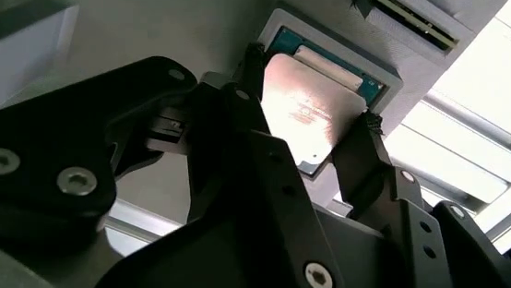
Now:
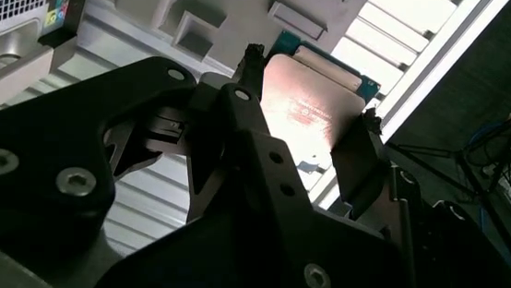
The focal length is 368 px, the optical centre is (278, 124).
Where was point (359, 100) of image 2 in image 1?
moved
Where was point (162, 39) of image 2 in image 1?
hidden
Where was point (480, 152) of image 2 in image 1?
hidden
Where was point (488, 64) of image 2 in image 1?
hidden
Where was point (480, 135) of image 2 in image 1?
hidden
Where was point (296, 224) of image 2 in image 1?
on the gripper
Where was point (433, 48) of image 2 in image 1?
out of view
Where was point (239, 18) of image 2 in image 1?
hidden
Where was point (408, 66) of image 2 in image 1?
[484, 203]
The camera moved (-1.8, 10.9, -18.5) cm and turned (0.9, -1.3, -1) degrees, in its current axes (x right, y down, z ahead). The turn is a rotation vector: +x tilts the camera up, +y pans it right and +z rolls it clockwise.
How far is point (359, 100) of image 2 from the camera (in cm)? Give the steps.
Match in image 1: it moved, so can't triangulate
Depth ≈ 14.2 cm
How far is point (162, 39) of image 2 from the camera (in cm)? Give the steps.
Match in image 1: hidden, so can't triangulate
Depth ≈ 38.5 cm
